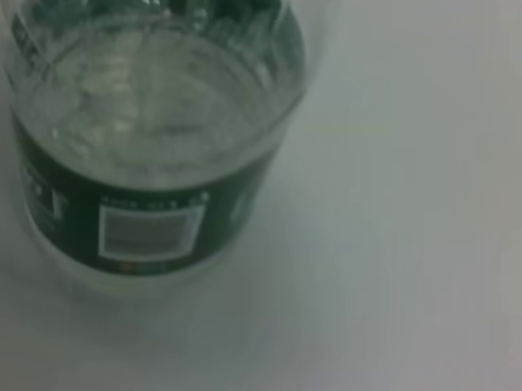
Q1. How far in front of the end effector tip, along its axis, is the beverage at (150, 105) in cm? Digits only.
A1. 9.5

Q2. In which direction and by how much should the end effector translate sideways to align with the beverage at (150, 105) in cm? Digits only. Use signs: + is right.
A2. -2.2

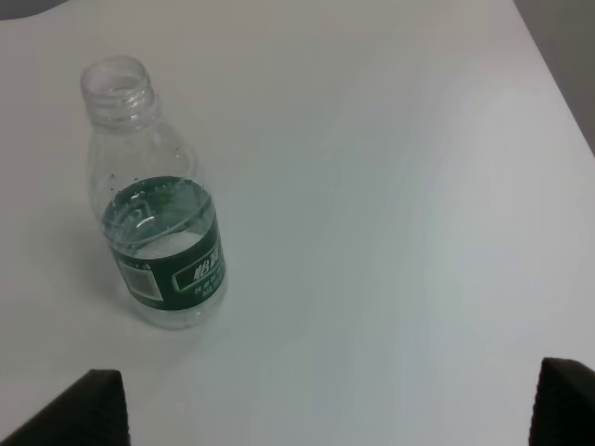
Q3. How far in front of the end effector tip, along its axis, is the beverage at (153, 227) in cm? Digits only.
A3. 20.8

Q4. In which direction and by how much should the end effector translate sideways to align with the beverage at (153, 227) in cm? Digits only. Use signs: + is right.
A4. -8.3

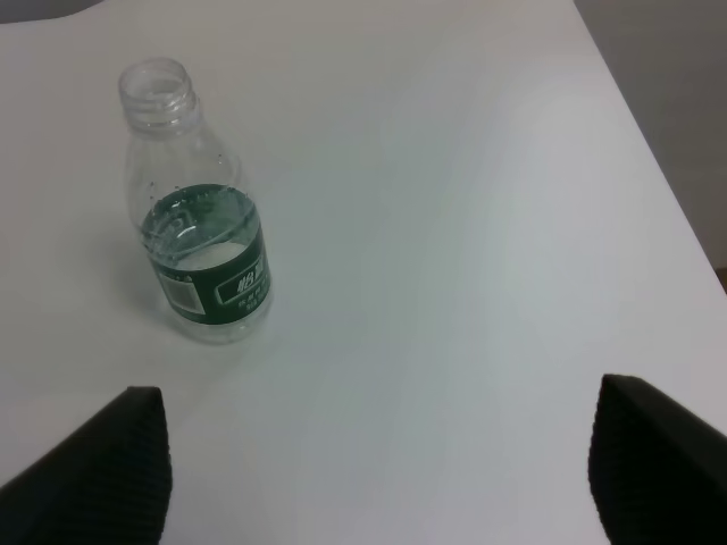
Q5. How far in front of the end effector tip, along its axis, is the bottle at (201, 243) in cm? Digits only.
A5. 20.9

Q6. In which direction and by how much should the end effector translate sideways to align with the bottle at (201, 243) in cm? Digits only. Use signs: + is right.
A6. -8.0

